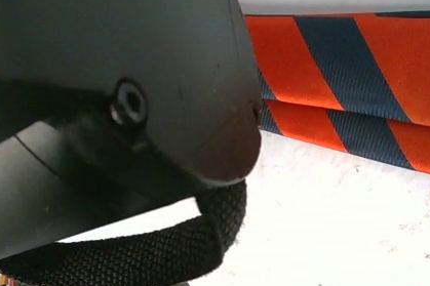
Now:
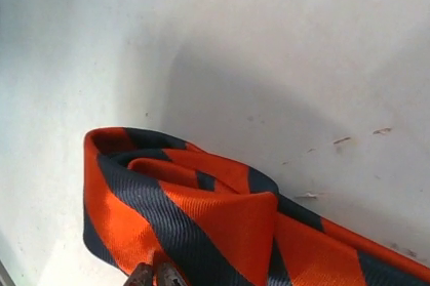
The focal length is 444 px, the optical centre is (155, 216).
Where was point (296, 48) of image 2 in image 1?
out of view
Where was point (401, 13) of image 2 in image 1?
out of view
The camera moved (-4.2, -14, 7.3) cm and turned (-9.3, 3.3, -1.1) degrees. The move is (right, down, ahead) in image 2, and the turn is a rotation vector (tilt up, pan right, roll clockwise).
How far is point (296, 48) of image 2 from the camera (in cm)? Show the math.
Same point in image 1: out of view, so can't triangulate
Depth ≈ 12.6 cm
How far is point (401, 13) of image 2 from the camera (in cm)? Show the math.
Same point in image 1: out of view, so can't triangulate
Depth ≈ 10.5 cm
